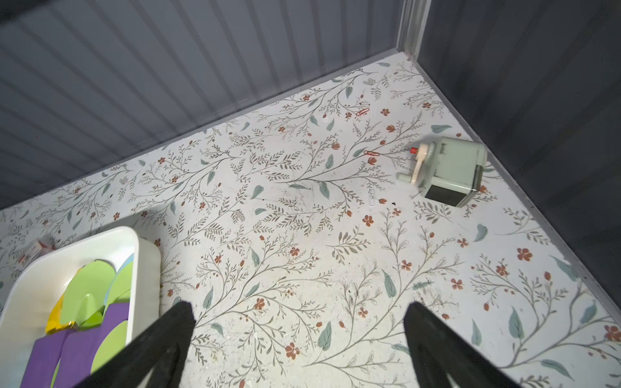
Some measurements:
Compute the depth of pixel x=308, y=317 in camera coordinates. Approximately 12.3 inches.
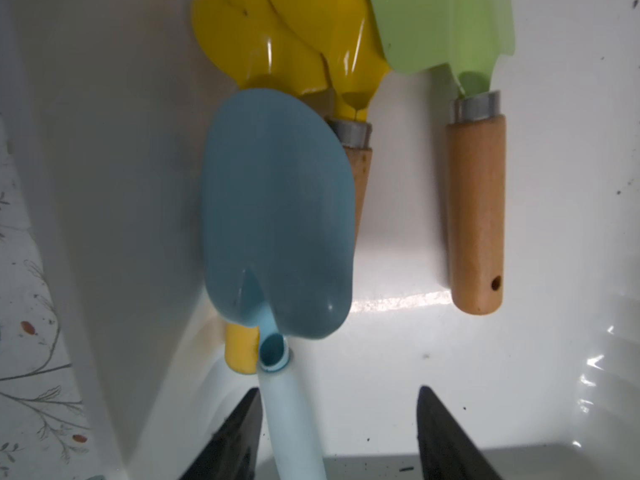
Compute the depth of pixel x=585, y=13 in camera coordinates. Approximately 4.4 inches.
